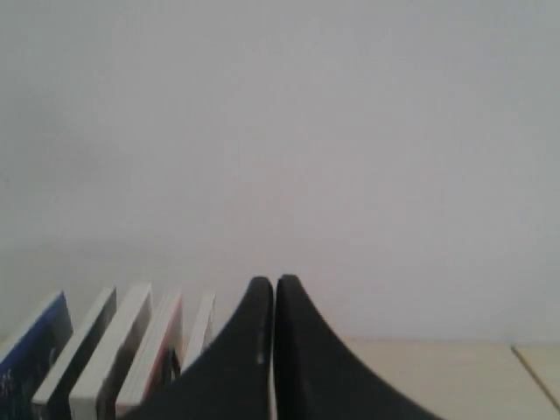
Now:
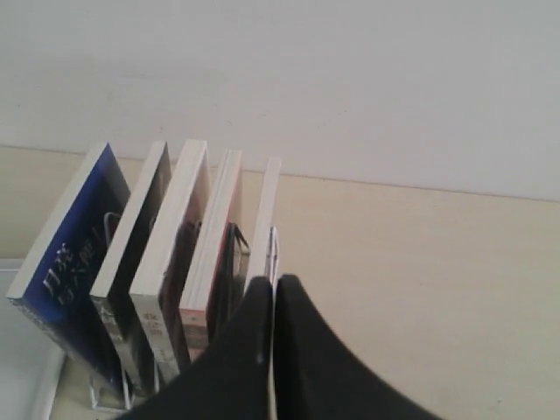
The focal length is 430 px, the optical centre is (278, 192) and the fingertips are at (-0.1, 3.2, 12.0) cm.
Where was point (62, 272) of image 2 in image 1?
[3, 398]
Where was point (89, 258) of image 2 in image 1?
[29, 394]
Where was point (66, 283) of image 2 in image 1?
[5, 410]
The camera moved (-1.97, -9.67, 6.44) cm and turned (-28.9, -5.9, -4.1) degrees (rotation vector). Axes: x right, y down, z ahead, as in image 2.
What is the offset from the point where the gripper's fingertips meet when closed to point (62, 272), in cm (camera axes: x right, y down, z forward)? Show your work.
Match in image 1: (3, 398)
Lens distortion: small
Without the rotation = (3, 398) rotated by (28.9, 5.9, 4.1) degrees = (77, 147)
Disparity in y = 147 - 272 = -125 px
Pixels from centre = 147 - 192 = -45 px
Depth = (focal length · move down - pixels from centre · move ahead) / disparity = (430 · (-9.67) - (-45) · 6.44) / (-125) = (-4158.1 - (-289.8)) / (-125) = -3868.3 / (-125) = 30.9 cm
Right of the camera ≈ -15.4 cm
Down from the camera ≈ 5.7 cm
From the fingertips = (right, down, depth) - fingertips = (-15.4, 5.7, 30.9) - (-0.1, 3.2, 12.0) = (-15.3, 2.5, 18.9) cm
Between the fingers? no
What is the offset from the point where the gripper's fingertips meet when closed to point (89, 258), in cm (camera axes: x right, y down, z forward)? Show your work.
Match in image 1: (29, 394)
Lens distortion: small
Without the rotation = (29, 394) rotated by (28.9, 5.9, 4.1) degrees = (98, 146)
Disparity in y = 146 - 258 = -112 px
Pixels from centre = 146 - 192 = -46 px
Depth = (focal length · move down - pixels from centre · move ahead) / disparity = (430 · (-9.67) - (-46) · 6.44) / (-112) = (-4158.1 - (-296.24)) / (-112) = -3861.86 / (-112) = 34.5 cm
Right of the camera ≈ -15.0 cm
Down from the camera ≈ 5.3 cm
From the fingertips = (right, down, depth) - fingertips = (-15.0, 5.3, 34.5) - (-0.1, 3.2, 12.0) = (-14.9, 2.1, 22.5) cm
Between the fingers? no
